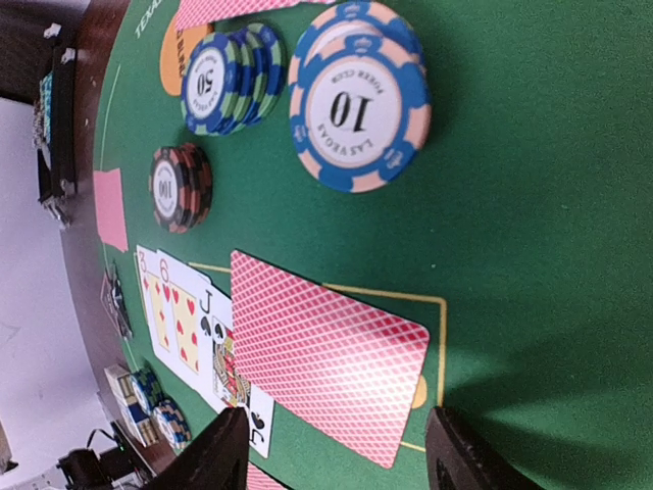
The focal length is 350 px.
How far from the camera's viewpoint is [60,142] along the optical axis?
337 millimetres

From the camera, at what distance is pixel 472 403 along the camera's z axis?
0.279 feet

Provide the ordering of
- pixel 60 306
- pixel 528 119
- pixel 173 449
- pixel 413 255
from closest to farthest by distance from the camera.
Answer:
pixel 528 119 → pixel 413 255 → pixel 173 449 → pixel 60 306

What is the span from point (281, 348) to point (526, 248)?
0.322 feet

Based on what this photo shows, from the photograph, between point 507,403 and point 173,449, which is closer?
point 507,403

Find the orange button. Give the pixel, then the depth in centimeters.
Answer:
(179,55), 14.2 centimeters

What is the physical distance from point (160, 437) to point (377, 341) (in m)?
0.355

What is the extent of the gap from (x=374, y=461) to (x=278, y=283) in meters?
0.078

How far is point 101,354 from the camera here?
444 millimetres

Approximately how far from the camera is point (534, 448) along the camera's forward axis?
74mm

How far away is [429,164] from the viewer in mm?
83

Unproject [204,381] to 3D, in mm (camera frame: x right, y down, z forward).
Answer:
(-76, 83, 186)

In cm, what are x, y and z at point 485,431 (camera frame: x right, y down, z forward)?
(4.5, 5.5, 8.4)

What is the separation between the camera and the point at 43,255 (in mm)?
548

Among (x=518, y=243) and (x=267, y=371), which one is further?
(x=267, y=371)

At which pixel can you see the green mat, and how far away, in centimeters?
(531, 225), 7.0 centimeters

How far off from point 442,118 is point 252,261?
8.8cm

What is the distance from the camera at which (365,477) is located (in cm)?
11.7

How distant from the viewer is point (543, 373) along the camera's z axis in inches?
2.82
